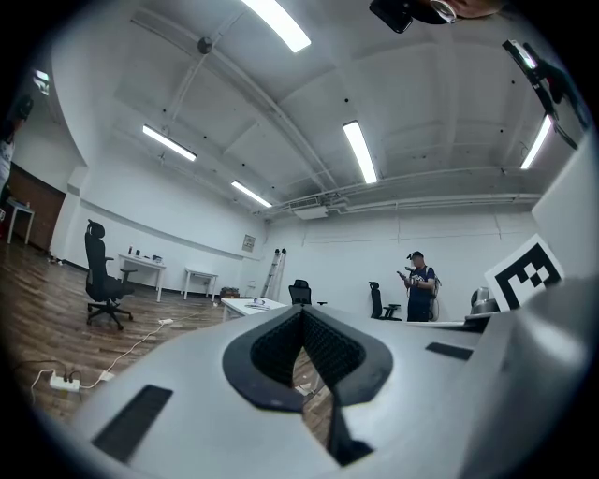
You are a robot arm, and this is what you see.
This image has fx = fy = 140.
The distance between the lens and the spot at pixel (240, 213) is 440 cm.
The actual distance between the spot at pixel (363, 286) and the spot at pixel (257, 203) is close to 386 cm.
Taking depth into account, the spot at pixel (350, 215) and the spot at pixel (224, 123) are 352 cm apart.
